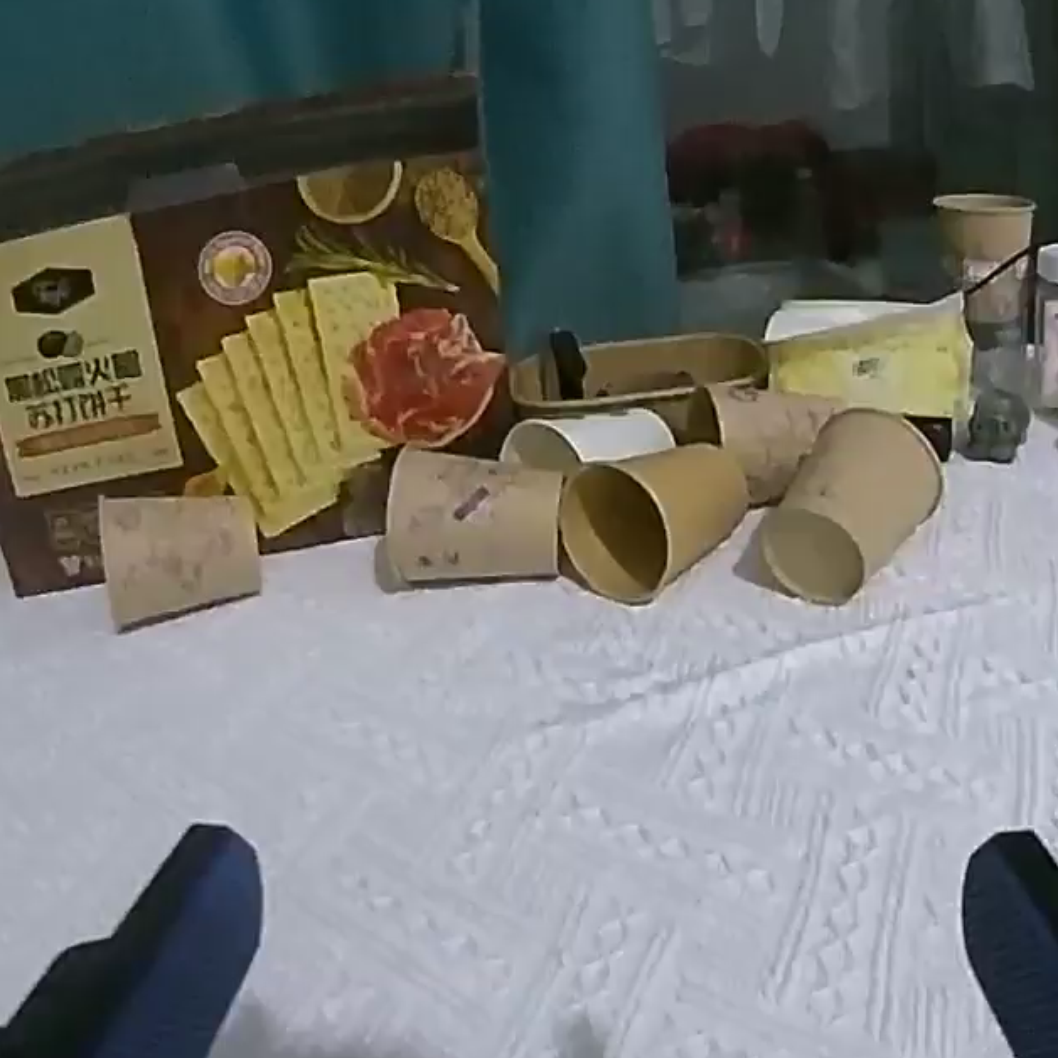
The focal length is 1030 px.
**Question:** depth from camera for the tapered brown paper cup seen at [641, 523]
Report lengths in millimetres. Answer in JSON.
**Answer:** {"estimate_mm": 532}

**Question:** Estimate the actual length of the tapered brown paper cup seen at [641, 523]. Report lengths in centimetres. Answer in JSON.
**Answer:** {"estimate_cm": 9.9}

